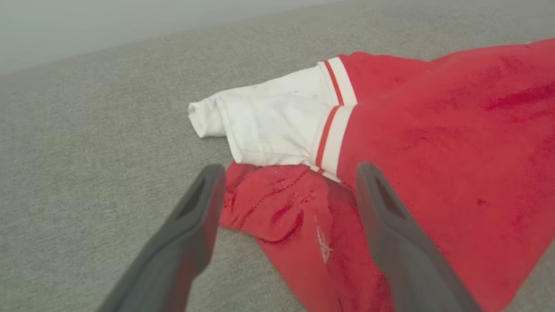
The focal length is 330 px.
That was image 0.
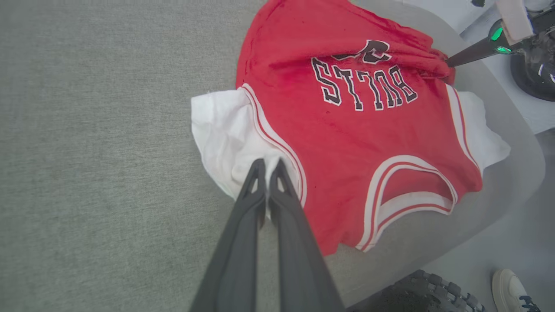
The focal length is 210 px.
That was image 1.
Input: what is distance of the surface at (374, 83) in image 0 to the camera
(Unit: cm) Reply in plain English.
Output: The surface at (374, 83) in image 0 has a depth from the camera of 25.4 cm.
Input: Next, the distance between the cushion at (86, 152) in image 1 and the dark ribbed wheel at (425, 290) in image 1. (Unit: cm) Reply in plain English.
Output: The direct distance between the cushion at (86, 152) in image 1 and the dark ribbed wheel at (425, 290) in image 1 works out to 60.4 cm.
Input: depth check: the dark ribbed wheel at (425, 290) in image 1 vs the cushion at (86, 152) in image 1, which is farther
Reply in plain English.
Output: Of the pair the dark ribbed wheel at (425, 290) in image 1 and the cushion at (86, 152) in image 1, the one farther out is the dark ribbed wheel.
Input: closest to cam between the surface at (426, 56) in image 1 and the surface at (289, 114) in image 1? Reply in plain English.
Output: Checking the surface at (426, 56) in image 1 against the surface at (289, 114) in image 1, the one with less depth is the surface at (289, 114) in image 1.
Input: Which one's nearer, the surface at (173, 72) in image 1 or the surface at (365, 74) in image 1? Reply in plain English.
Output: Of the surface at (173, 72) in image 1 and the surface at (365, 74) in image 1, nearest the camera position is the surface at (173, 72) in image 1.
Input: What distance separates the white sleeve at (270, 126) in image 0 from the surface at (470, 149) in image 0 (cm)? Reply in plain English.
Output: The distance separating the white sleeve at (270, 126) in image 0 and the surface at (470, 149) in image 0 is roughly 12.4 cm.
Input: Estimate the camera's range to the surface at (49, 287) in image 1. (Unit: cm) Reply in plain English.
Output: The scene depth at the surface at (49, 287) in image 1 is 12.2 cm.
